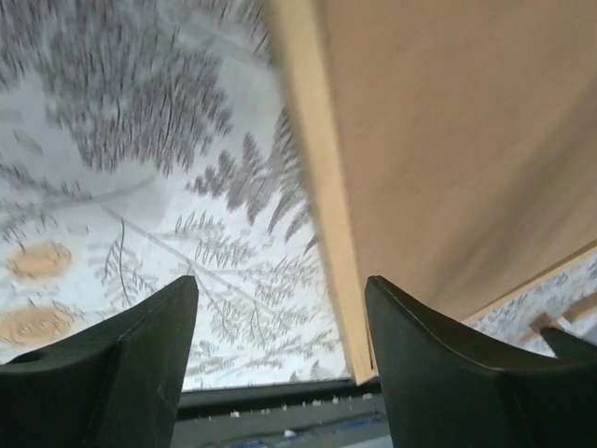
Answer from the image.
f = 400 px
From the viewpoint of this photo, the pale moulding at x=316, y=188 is 179 mm away.
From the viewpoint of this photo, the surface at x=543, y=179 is 264 mm away.
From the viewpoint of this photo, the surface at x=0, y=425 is 49 mm away.
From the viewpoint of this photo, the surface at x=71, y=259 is 159 mm away.
